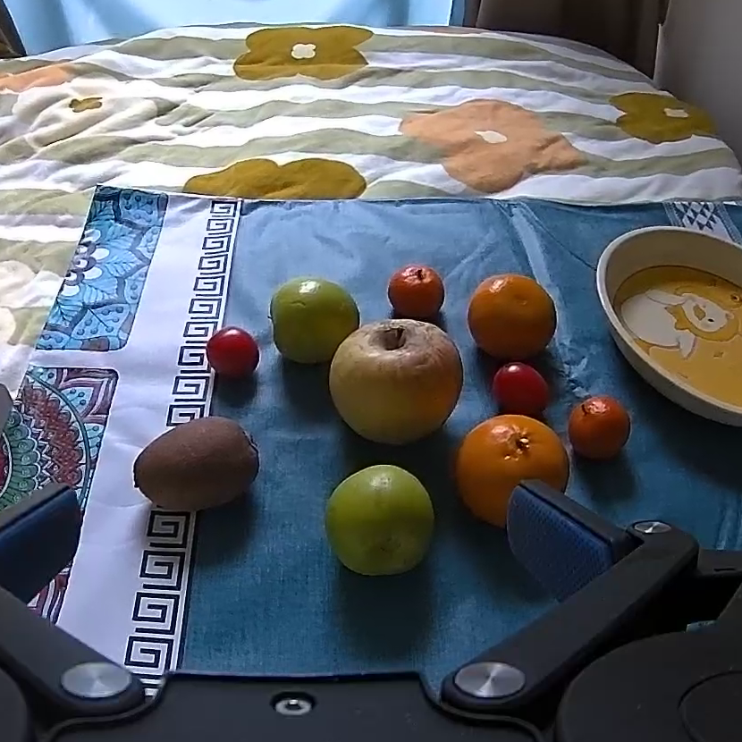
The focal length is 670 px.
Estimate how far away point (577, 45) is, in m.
1.378
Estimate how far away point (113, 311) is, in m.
0.466
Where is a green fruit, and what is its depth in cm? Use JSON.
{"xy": [376, 510], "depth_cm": 29.9}
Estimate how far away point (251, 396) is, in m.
0.408
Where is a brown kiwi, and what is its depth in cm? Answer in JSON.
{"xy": [203, 461], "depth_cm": 33.6}
